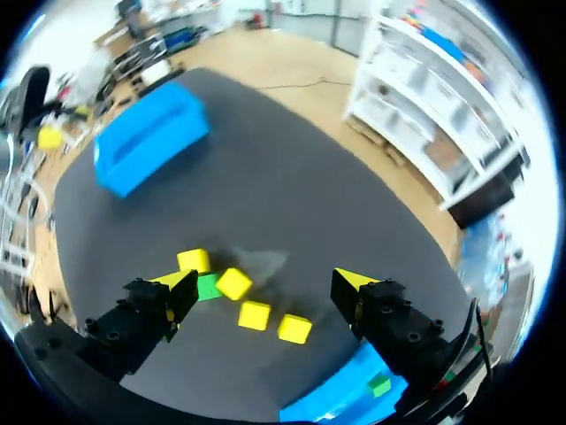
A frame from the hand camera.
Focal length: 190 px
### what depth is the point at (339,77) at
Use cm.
Approx. 158.3 centimetres.

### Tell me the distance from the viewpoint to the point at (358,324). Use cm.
Approx. 6.9 centimetres.

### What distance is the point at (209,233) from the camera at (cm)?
Approx. 25.8 centimetres.

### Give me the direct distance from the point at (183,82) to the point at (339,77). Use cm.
Approx. 184.7 centimetres.

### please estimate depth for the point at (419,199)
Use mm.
Approx. 1044 millimetres.

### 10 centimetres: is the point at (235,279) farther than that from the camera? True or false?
True.

